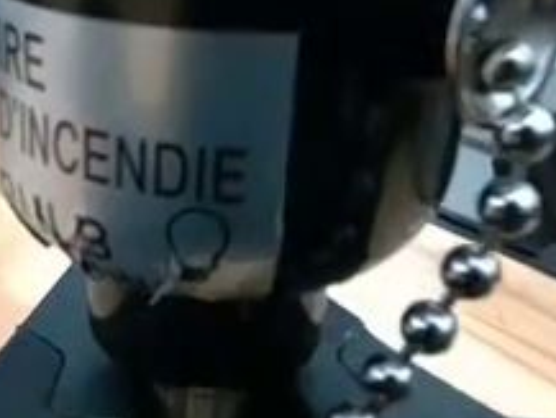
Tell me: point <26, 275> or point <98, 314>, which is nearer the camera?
Point <98, 314>
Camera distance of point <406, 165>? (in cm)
Approx. 6.6 cm
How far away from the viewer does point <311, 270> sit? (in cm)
Approx. 6.5 cm
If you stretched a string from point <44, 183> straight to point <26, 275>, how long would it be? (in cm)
Approx. 26.1 cm
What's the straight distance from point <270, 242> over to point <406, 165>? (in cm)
Approx. 1.2 cm
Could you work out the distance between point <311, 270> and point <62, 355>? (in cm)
Approx. 2.1 cm
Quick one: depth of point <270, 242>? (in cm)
Approx. 6.3 cm
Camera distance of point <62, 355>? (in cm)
Approx. 6.7 cm
